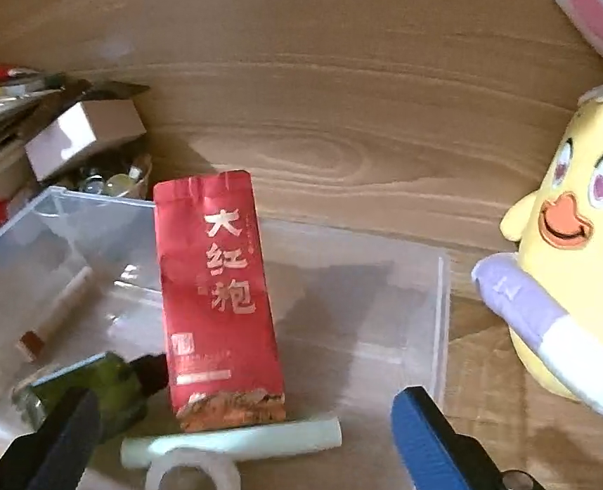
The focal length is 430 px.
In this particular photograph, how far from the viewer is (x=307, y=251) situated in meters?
0.237

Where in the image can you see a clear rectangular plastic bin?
[420,377]

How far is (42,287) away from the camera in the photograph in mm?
258

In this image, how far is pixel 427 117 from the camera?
293mm

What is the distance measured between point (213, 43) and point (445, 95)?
172mm

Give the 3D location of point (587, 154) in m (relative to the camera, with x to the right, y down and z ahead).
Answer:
(0.148, -0.049, 0.185)

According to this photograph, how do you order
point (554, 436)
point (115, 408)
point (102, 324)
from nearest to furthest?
point (115, 408) < point (554, 436) < point (102, 324)

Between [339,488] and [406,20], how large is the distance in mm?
281

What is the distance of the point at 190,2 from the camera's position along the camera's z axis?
280mm

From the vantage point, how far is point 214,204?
230 millimetres

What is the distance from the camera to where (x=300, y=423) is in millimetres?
199

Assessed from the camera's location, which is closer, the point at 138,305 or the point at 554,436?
the point at 554,436

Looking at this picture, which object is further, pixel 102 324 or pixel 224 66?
pixel 224 66

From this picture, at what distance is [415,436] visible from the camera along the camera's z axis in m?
0.097

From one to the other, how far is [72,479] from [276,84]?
29.0cm

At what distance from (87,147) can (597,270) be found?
12.87 inches

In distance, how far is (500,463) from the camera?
7.65 inches

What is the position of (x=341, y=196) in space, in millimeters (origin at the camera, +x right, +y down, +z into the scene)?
(33, -39, 347)

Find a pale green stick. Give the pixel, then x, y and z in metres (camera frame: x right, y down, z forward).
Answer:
[237,441], at (-0.029, 0.093, 0.190)
